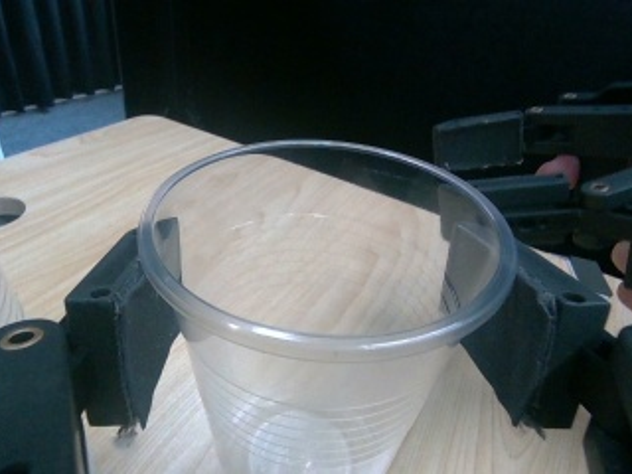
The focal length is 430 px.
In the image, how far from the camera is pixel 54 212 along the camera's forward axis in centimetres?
33.1

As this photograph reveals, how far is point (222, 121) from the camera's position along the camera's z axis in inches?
58.30

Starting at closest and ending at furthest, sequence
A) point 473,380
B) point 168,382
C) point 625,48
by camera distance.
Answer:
point 168,382
point 473,380
point 625,48

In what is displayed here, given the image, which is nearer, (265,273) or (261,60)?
(265,273)

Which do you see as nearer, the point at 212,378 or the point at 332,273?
the point at 212,378

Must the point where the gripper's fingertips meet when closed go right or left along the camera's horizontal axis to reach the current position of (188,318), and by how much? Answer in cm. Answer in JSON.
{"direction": "left", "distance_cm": 2.0}

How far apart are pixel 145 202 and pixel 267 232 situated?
26.2 centimetres

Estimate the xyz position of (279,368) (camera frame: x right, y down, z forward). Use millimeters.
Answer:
(-6, 21, 69)

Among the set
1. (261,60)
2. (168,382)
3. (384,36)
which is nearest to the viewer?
(168,382)

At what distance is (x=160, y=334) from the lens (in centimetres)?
8.6

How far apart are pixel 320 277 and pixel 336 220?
2.4 cm

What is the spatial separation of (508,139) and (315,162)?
120 mm

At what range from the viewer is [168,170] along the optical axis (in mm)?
415

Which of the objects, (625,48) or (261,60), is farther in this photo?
(261,60)

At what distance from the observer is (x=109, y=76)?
2328mm

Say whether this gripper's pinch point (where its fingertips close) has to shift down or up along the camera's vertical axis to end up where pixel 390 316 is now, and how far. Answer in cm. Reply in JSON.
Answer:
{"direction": "down", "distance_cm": 1.8}

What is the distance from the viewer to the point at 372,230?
0.141 metres

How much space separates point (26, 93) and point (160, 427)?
7.694 feet

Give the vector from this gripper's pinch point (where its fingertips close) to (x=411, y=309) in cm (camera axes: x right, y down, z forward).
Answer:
(2.9, 1.4, 1.6)

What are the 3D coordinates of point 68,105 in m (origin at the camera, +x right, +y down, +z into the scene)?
(-1.293, -0.687, 2.116)

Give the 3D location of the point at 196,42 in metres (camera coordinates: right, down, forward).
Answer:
(-0.400, -0.650, 1.397)

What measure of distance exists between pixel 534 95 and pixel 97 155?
2.976 ft

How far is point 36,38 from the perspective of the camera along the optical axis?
186.6cm

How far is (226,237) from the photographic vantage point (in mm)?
124

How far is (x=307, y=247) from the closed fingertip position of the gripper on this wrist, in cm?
3.6

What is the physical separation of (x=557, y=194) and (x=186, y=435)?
0.185 m

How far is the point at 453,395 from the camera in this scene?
24.5 centimetres
